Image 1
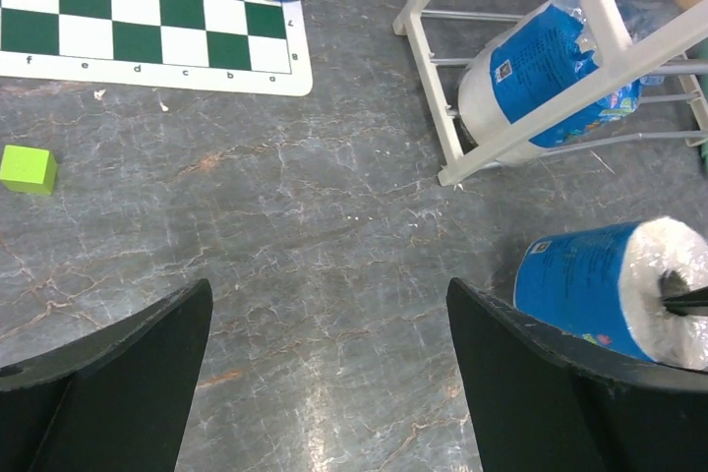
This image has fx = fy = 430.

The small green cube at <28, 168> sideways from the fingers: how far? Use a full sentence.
The off-center distance of the small green cube at <28, 168> from the gripper centerline is 20 cm left.
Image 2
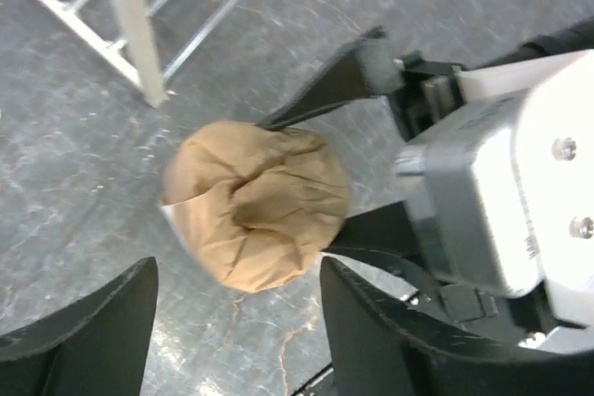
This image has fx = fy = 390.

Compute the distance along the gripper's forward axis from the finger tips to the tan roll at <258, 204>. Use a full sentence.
Measured along the approach axis, the fingertips are short of the tan roll at <258, 204> by 7 cm.
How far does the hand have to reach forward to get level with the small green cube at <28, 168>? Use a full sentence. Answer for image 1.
Depth-wise, along the approach, the small green cube at <28, 168> lies in front of the fingers by 13 cm.
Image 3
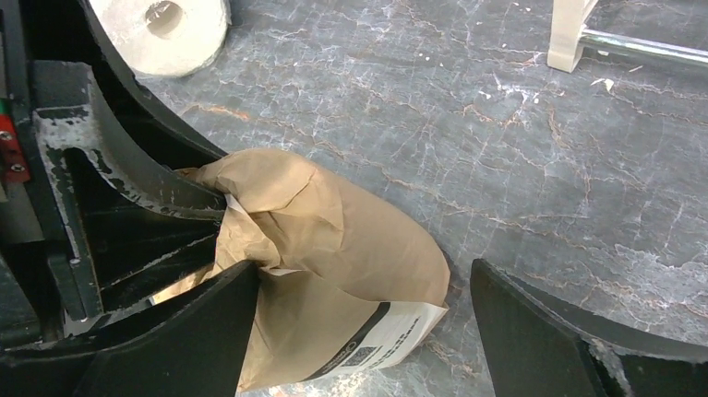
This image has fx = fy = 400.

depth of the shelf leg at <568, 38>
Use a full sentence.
In this image, the depth of the shelf leg at <568, 38> is roughly 23 cm.
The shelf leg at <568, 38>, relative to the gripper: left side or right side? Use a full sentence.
The shelf leg at <568, 38> lies to the gripper's right.
